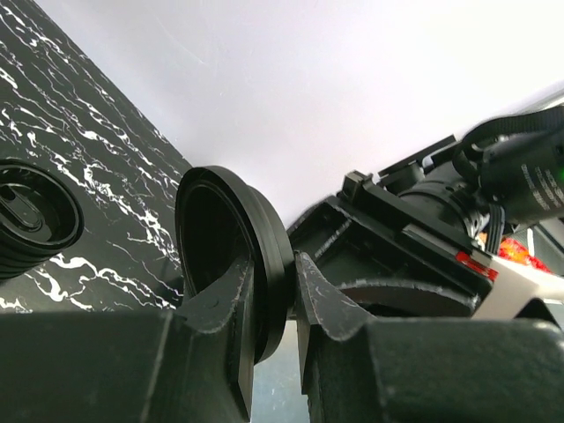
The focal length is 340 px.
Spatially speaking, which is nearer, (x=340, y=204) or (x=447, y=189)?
(x=340, y=204)

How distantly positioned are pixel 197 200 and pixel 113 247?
35.1 cm

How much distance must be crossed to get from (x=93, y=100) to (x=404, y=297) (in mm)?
588

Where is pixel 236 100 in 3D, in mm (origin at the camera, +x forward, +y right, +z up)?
(745, -101, 247)

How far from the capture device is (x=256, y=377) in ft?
1.984

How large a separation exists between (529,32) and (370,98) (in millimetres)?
340

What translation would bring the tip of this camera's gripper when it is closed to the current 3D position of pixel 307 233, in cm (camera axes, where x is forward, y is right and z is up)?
(5.5, 1.6, 0.8)

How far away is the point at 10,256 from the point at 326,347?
0.309 metres

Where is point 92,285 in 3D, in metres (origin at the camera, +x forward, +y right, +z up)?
(0.397, -0.223, -0.083)

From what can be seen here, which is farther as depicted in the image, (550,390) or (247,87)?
(247,87)

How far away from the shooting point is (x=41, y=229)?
0.993ft

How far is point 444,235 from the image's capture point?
0.589 ft

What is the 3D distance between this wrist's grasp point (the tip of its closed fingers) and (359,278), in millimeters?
54

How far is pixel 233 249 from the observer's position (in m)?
0.171

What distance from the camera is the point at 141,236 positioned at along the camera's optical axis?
514 millimetres

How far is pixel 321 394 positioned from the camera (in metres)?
0.070

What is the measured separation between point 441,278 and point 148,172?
21.80 inches

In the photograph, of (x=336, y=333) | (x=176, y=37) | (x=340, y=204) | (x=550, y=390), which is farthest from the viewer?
(x=176, y=37)

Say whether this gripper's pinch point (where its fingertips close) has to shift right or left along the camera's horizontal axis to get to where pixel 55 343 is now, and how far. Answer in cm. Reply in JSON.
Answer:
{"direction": "left", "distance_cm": 2.0}

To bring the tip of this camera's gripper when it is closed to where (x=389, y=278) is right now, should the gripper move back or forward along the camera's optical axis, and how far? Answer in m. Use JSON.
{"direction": "forward", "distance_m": 0.026}

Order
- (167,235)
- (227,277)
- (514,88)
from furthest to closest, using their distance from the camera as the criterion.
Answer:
(514,88), (167,235), (227,277)

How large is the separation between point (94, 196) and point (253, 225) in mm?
428

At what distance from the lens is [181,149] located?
770mm

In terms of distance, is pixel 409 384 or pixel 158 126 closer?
pixel 409 384

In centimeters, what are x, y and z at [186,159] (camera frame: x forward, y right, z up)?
(78.9, -22.3, 12.6)

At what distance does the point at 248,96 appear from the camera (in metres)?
0.742

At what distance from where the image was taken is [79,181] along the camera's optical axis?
456mm
